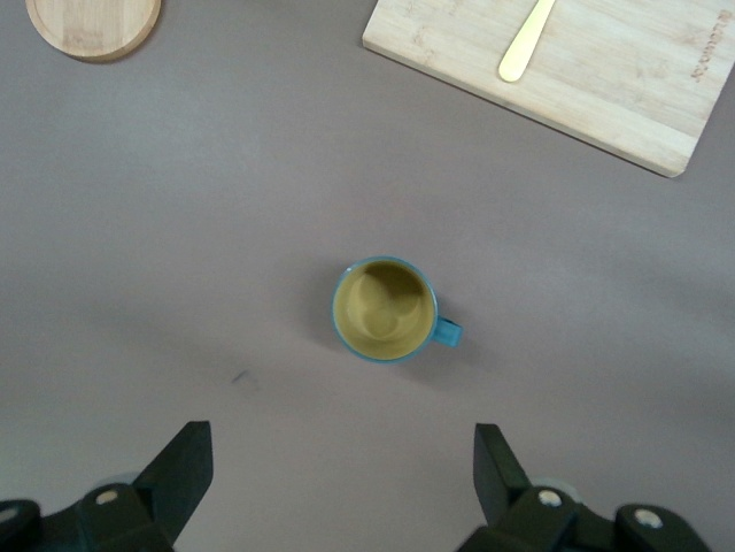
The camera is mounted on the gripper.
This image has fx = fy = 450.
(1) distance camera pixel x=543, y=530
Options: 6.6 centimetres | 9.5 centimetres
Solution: 9.5 centimetres
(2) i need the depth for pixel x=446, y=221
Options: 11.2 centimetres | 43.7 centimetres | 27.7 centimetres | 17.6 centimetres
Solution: 43.7 centimetres
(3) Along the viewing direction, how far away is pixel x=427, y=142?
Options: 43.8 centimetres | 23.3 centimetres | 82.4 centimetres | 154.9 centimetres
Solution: 43.8 centimetres
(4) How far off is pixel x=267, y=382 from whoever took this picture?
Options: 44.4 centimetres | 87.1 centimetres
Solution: 44.4 centimetres
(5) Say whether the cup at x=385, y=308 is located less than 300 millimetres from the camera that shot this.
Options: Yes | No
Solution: No
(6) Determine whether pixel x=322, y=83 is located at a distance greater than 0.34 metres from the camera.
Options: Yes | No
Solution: Yes
